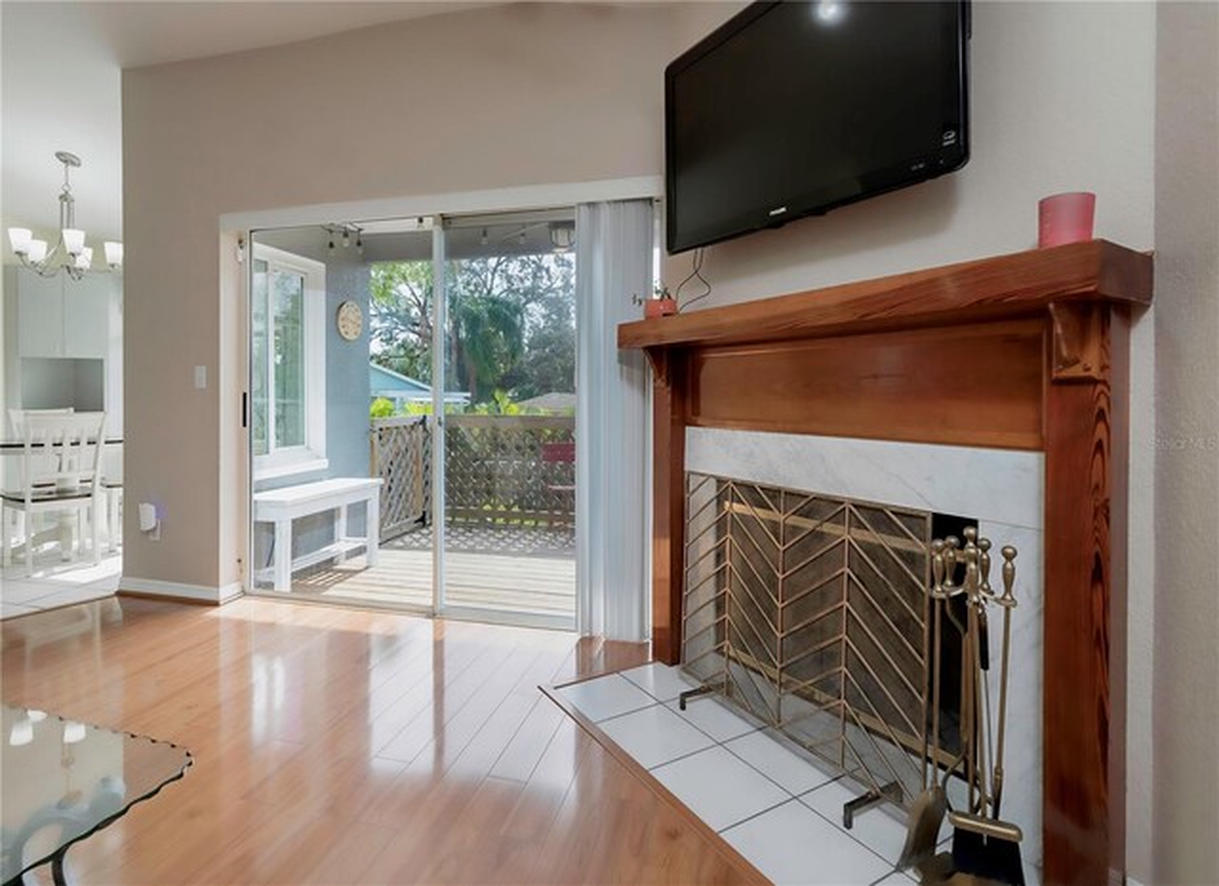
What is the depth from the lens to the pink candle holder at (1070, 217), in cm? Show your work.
Edge pixels: (1037, 220), (1094, 220)
Real size across the view ≈ 10.6 cm
Size in the image = 1094 - 1037 = 57 px
Focal length ≈ 650 px
Depth = focal length · real size / size in the image = 650 · 10.6 / 57 = 120.9 cm
